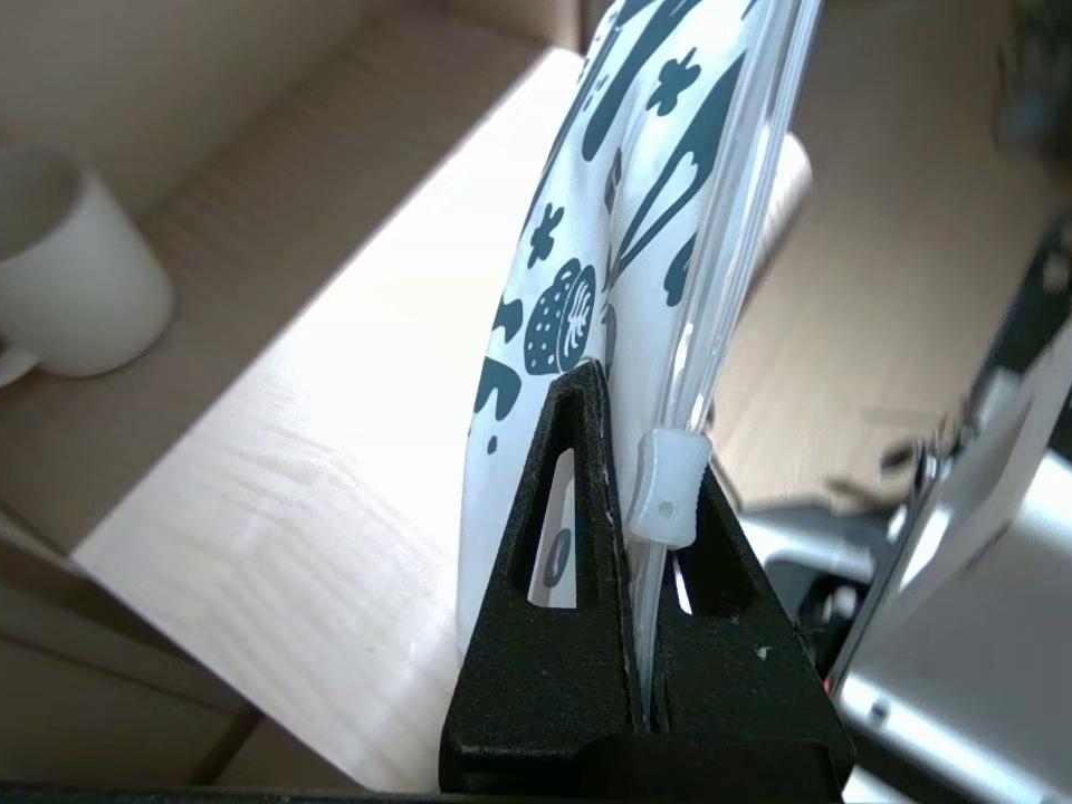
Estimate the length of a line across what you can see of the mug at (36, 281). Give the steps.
Real size ≈ 11.7 cm
Endpoints: (13, 146), (52, 373)
Size in the image = √((52 - 13)² + (373 - 146)²) = 230 px
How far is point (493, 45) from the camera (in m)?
0.524
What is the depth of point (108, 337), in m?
0.386
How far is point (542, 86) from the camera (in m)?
0.502
